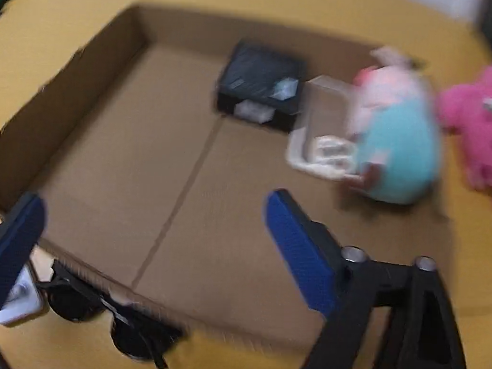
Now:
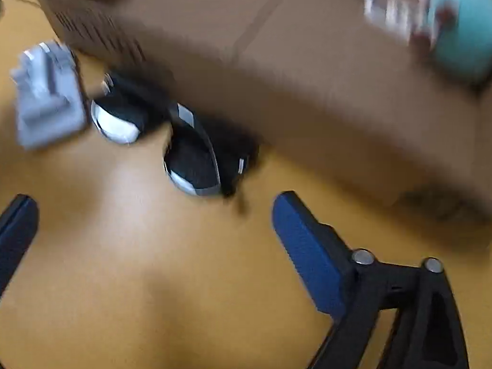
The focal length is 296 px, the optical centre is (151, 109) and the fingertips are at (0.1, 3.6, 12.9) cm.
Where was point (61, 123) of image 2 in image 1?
[19, 304]
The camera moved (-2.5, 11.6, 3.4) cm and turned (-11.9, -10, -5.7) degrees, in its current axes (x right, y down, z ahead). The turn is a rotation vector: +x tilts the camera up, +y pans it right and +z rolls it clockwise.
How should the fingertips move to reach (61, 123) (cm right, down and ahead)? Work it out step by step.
Match in image 1: (19, 304)
Lens distortion: too large to triangulate
Depth by eye ≈ 24.6 cm
Right of the camera ≈ -7.7 cm
Down from the camera ≈ 1.1 cm
Offset = (right, down, depth) − fingertips = (-7.7, 1.1, 24.6) − (0.1, 3.6, 12.9) = (-7.8, -2.5, 11.7) cm
Is that point where the fingertips would close? no
